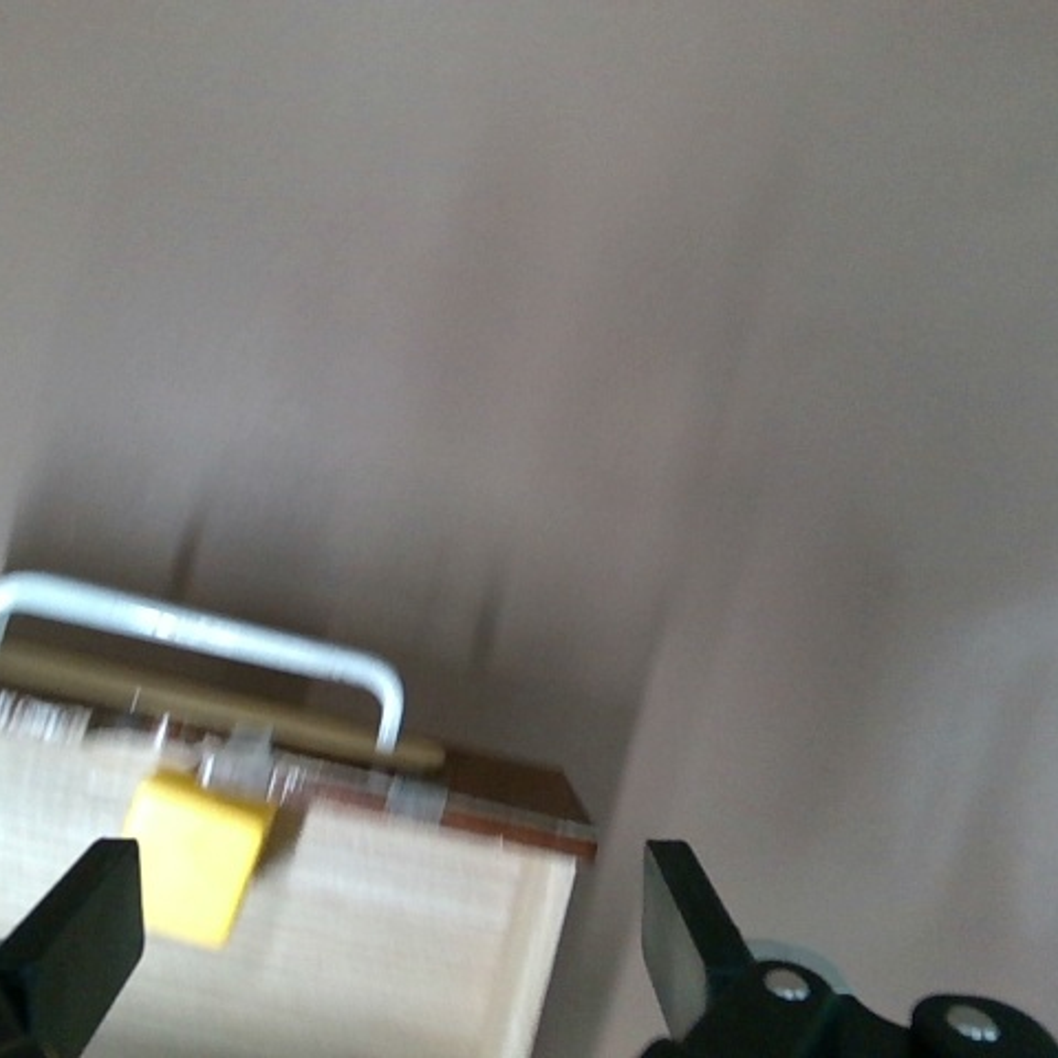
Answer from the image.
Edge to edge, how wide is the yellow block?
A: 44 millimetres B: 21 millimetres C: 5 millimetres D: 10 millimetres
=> A
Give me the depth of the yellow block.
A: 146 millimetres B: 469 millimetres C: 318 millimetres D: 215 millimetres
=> C
